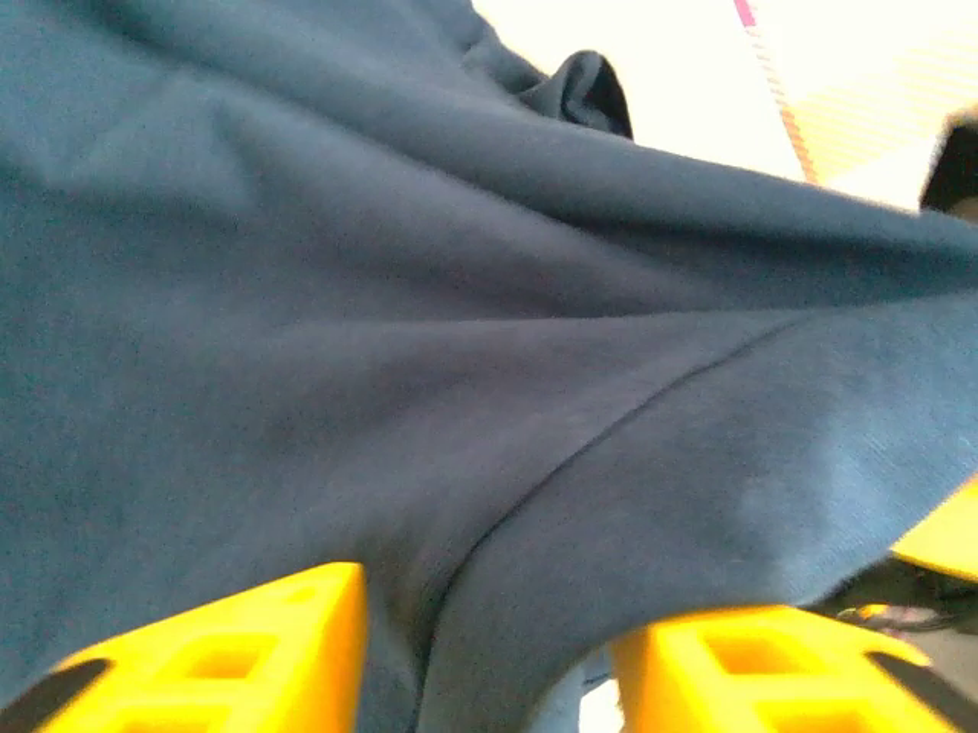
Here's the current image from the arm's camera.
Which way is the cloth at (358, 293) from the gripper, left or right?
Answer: Left
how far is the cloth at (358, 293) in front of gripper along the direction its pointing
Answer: 9.1 centimeters
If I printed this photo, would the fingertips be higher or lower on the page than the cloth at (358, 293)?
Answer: Lower
